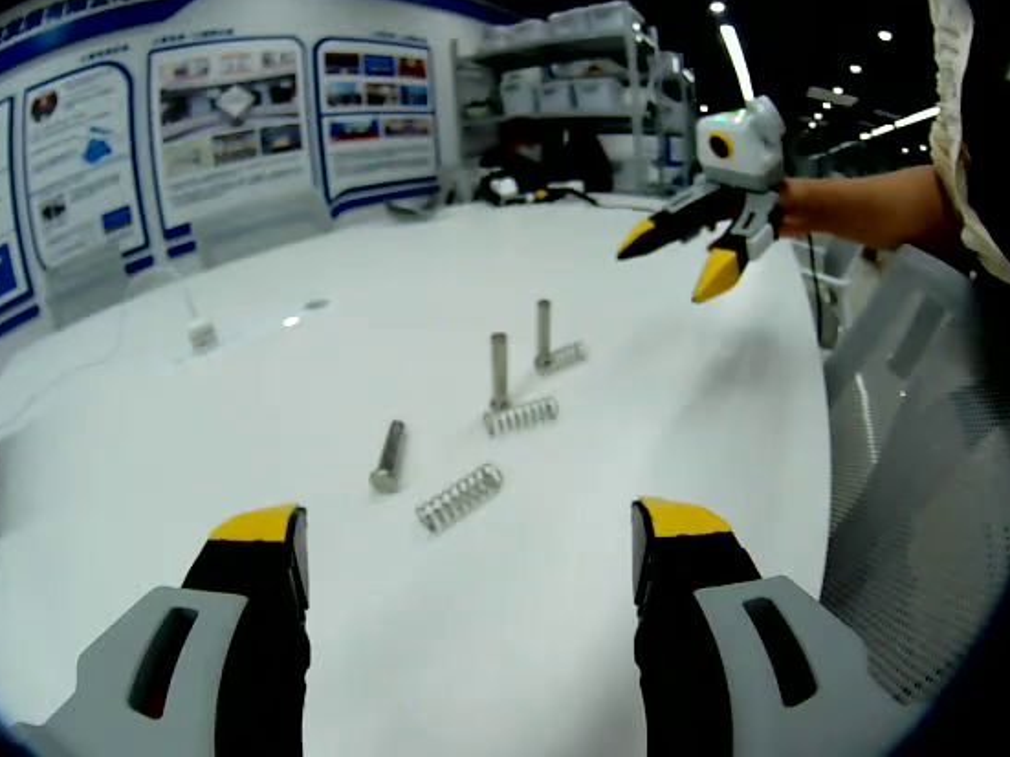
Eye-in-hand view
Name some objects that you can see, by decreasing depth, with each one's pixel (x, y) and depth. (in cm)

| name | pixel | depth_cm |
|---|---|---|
| white storage bin | [519, 98] | 249.5 |
| white storage bin | [494, 37] | 236.6 |
| white storage bin | [554, 96] | 235.5 |
| metal storage shelf | [620, 121] | 234.4 |
| white storage bin | [591, 94] | 218.8 |
| white storage bin | [530, 30] | 214.9 |
| metal storage shelf | [616, 46] | 197.4 |
| white storage bin | [576, 21] | 190.7 |
| white storage bin | [611, 17] | 173.7 |
| white mesh chair | [242, 231] | 93.9 |
| metal spring | [570, 354] | 33.3 |
| metal spring | [526, 415] | 26.4 |
| metal pin | [499, 341] | 26.1 |
| metal pin | [385, 475] | 21.1 |
| metal spring | [470, 492] | 20.8 |

